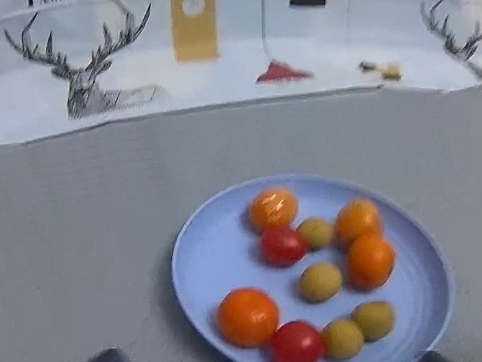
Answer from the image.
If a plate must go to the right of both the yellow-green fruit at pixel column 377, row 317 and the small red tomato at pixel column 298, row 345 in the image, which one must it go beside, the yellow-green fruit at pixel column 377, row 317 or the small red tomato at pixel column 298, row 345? the yellow-green fruit
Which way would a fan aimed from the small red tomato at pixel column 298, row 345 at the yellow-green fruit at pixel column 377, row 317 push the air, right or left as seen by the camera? right
